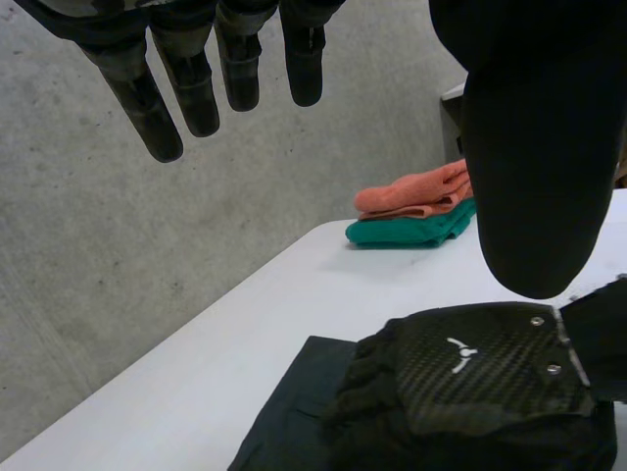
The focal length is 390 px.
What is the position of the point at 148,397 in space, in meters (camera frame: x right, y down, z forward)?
(-0.237, 0.227, 0.546)

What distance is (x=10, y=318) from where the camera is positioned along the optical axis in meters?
0.551

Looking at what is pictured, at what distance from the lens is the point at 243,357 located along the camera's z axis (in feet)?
1.806

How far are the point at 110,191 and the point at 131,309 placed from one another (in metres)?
0.209

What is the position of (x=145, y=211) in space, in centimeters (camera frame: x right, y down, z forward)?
(-31.0, -5.0, 70.4)

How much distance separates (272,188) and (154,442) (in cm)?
61.2

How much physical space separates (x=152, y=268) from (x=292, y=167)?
1.445 feet

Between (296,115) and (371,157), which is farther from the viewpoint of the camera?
(371,157)

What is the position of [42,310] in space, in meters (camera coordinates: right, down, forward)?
(-0.414, 0.109, 0.580)

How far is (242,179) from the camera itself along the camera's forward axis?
870 mm

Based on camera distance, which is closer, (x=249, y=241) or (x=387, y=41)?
(x=249, y=241)

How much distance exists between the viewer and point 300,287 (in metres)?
0.703

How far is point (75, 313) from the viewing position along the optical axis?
24.13 inches

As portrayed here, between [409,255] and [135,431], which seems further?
[409,255]

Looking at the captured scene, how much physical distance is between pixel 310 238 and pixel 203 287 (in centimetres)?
29.0

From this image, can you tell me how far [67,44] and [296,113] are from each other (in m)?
0.525

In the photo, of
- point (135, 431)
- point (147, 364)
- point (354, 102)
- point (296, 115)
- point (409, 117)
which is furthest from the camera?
point (409, 117)

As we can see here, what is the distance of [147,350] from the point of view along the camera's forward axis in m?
0.693

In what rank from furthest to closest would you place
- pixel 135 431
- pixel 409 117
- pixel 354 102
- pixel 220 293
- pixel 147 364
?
1. pixel 409 117
2. pixel 354 102
3. pixel 220 293
4. pixel 147 364
5. pixel 135 431

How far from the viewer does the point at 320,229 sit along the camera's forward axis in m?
0.998

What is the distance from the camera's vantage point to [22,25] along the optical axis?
22.77 inches

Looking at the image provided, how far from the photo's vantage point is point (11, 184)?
55.9cm

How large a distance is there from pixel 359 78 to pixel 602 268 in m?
0.960
